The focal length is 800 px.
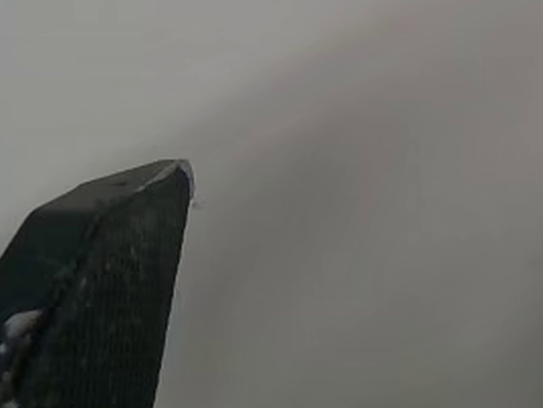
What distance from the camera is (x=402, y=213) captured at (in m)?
0.133

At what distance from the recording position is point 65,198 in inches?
3.35

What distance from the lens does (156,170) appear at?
99mm

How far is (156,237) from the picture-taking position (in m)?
0.094

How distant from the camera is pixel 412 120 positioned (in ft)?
0.453

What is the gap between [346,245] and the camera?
0.433 feet

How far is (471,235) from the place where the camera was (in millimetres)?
130
